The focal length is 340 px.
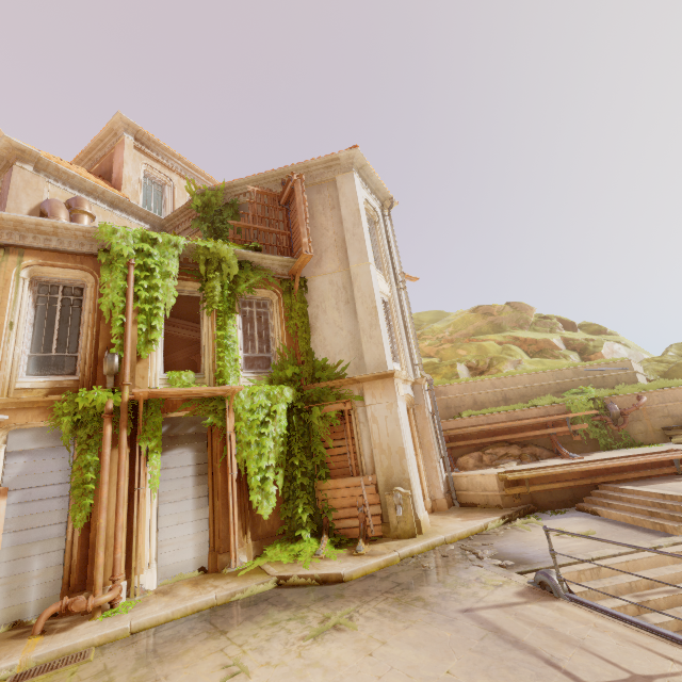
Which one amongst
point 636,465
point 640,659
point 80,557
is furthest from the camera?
point 636,465

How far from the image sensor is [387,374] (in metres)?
10.4

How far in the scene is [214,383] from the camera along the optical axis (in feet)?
32.5

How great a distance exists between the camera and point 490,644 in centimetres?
454

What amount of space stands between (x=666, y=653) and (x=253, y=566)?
767 cm

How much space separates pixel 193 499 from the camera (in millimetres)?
8914

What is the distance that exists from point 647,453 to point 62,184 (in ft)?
70.1

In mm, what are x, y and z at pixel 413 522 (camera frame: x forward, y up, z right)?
(9047, -4820, 1937)

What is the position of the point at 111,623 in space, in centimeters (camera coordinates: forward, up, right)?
(637, -528, -429)

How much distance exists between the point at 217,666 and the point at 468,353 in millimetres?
22279

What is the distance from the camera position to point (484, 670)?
407 centimetres

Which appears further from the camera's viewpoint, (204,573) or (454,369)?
(454,369)

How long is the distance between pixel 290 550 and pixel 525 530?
624 cm

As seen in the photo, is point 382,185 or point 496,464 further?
point 382,185

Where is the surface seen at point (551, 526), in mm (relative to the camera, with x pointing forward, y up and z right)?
(9000, -4908, 5555)

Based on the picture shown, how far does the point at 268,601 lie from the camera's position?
22.3 feet

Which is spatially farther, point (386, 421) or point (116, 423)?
point (386, 421)

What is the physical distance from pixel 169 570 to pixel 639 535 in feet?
35.7

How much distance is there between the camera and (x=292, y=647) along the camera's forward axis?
510 cm

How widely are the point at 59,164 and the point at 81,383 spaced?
8284 millimetres

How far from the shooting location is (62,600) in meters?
6.62

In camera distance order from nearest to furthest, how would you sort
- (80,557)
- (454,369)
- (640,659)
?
(640,659) → (80,557) → (454,369)

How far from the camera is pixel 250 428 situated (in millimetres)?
9680
